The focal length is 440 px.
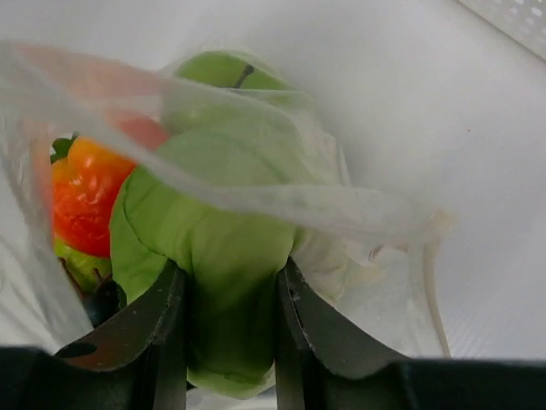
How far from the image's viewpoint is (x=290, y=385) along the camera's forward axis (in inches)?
3.39

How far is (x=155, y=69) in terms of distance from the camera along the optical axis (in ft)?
1.08

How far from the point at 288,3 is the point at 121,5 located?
0.13 m

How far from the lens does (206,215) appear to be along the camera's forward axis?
0.428ft

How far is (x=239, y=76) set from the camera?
23.9 centimetres

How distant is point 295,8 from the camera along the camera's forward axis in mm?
317

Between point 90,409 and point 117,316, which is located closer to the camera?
point 90,409

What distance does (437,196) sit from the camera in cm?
28.7

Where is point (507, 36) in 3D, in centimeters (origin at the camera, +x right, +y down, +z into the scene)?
(15.3, -11.0, 29.1)

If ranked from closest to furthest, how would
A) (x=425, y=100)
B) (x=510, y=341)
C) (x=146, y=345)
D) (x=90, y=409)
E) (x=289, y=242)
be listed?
(x=90, y=409) < (x=146, y=345) < (x=289, y=242) < (x=510, y=341) < (x=425, y=100)

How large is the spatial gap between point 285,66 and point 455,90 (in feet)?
0.38

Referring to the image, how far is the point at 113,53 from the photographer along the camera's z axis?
1.102 ft

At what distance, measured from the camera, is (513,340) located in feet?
0.89

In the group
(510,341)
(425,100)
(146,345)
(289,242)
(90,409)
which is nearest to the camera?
(90,409)

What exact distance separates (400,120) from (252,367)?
0.22 metres

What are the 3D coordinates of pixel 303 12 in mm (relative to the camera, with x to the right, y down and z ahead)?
(22, -139, 316)

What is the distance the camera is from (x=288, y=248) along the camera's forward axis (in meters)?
0.13

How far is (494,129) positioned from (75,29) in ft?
1.06

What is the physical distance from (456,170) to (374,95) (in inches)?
2.90

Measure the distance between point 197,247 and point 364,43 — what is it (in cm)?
23.5

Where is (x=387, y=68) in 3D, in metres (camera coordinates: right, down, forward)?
(0.078, -0.093, 0.302)

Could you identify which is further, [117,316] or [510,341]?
[510,341]
